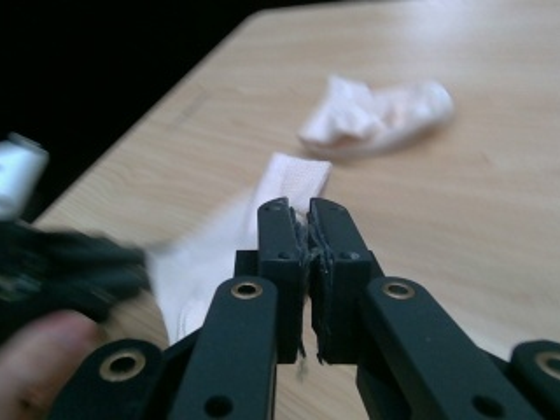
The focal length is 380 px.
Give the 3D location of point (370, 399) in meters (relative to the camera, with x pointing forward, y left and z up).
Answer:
(0.070, -0.016, -0.035)

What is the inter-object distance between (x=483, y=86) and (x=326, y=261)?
11.53 inches

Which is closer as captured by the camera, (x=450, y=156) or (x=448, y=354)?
(x=448, y=354)

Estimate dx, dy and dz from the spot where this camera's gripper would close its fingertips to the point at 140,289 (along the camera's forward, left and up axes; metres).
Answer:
(0.090, 0.080, -0.036)

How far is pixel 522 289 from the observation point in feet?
0.658

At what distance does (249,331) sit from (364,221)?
0.216 metres

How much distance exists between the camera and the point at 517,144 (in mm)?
260

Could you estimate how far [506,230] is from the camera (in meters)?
0.224

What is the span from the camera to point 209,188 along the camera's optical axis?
1.171ft

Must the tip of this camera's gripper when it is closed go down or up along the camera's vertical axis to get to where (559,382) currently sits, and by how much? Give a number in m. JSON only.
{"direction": "down", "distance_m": 0.017}

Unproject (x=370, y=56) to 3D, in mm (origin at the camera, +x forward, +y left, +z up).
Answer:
(397, -93, 159)

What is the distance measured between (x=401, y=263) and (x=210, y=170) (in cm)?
21.2

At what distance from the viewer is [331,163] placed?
1.034ft

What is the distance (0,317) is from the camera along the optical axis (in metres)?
0.161

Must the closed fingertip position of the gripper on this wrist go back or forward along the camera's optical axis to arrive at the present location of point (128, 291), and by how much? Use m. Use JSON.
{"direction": "forward", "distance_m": 0.085}

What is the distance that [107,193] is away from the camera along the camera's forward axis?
422 millimetres

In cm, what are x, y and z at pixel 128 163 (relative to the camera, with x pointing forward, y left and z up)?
(44.7, 18.0, 5.5)

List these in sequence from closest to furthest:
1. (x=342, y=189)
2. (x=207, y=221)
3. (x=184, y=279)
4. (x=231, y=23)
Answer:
(x=184, y=279)
(x=342, y=189)
(x=207, y=221)
(x=231, y=23)

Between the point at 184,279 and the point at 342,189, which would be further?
the point at 342,189

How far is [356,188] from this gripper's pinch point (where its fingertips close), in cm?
18.5

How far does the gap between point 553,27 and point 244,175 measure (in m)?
0.289

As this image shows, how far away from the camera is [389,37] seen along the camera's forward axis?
407 millimetres

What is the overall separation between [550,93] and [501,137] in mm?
52

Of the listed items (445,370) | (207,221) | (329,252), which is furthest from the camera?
(207,221)

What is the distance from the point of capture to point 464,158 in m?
0.269

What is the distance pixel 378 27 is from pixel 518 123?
0.221 meters

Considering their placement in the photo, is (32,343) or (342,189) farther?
(342,189)
